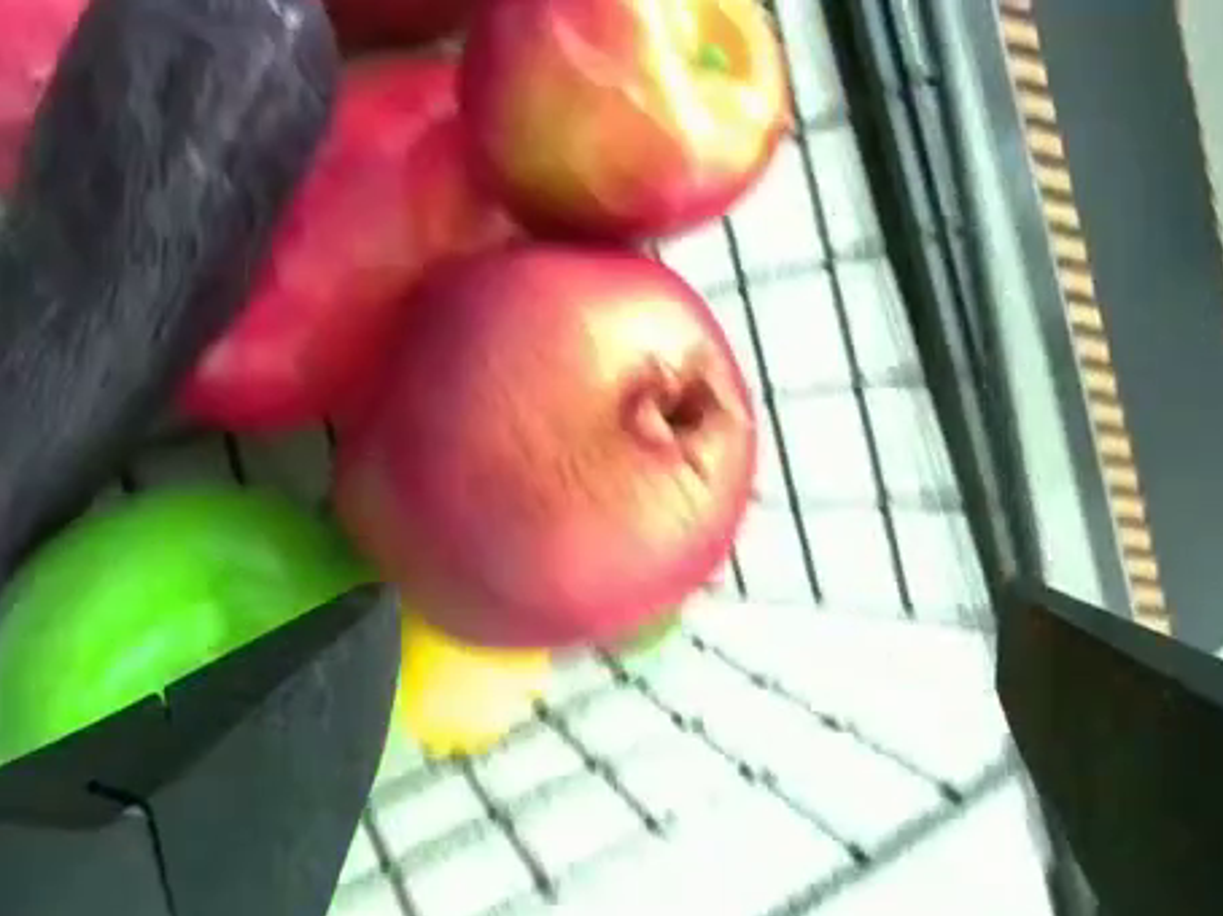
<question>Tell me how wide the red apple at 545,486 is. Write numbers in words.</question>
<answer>seven centimetres</answer>
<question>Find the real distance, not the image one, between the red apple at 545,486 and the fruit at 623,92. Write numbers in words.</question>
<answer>seven centimetres</answer>
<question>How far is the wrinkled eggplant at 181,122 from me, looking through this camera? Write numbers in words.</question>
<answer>thirteen centimetres</answer>
